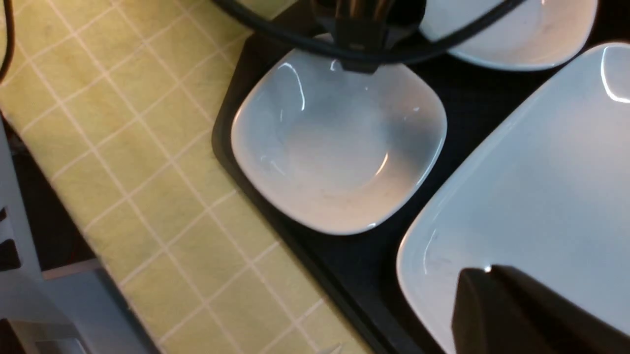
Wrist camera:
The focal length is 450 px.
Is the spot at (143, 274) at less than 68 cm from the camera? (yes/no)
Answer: Yes
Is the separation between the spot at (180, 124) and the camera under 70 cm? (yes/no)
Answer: Yes
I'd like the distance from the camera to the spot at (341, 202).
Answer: It's roughly 29.8 cm from the lens.
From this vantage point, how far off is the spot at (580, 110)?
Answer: About 30.4 cm.
